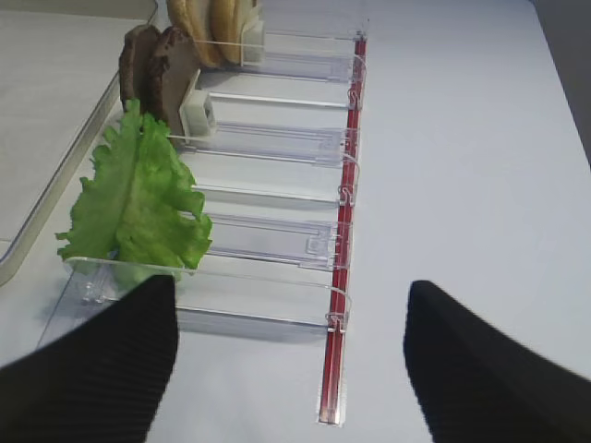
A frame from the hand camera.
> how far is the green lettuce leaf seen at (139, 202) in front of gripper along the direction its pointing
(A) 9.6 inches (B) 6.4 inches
B
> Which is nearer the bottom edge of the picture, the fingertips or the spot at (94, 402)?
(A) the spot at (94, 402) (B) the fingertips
A
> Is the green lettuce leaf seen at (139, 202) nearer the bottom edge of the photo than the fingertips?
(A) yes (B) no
B
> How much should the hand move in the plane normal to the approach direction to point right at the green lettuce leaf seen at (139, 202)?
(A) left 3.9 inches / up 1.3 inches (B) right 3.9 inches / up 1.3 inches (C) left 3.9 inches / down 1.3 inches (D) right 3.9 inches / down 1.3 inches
C
